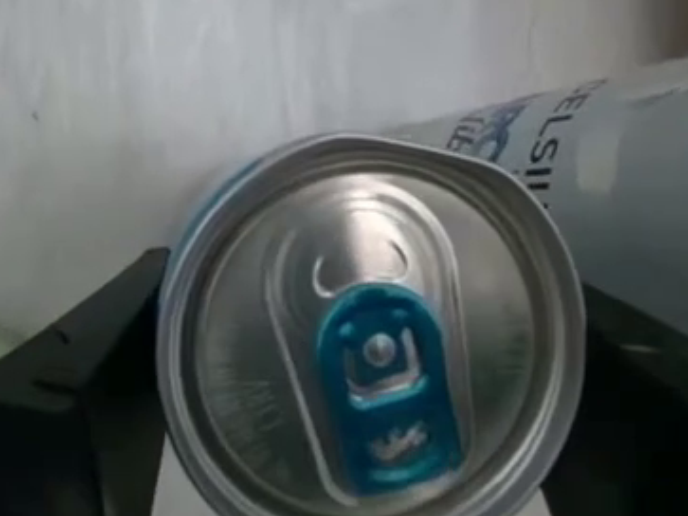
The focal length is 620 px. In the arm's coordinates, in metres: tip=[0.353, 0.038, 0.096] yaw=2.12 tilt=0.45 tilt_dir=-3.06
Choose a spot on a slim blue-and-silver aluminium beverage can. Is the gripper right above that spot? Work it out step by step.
Slim blue-and-silver aluminium beverage can: at (372, 355)
Where the gripper would land: (341, 289)
Error right in the picture ≈ -0.007 m, ignoring height (the point only appears right of the landing spot because of the viewpoint)
Error up in the picture ≈ -0.004 m
Picture right, in the arm's axes = (cos(yaw), sin(yaw)) = (cos(2.12), sin(2.12)) = (-0.522, 0.853)
Picture up, in the arm's axes = (-sin(yaw), cos(yaw)) = (-0.853, -0.522)
Move = error right * picture right + error up * picture up = -0.007 * (-0.522, 0.853) + (-0.004) * (-0.853, -0.522) = (0.007, -0.004) m
New position = tip + move = (0.353, 0.038) + (0.007, -0.004) = (0.360, 0.034) m
Length of the move = sqrt(0.007^2 + (-0.004)^2) = 0.008 m
Lined up (within 0.02 m)? 0.008 < 0.02, so yes
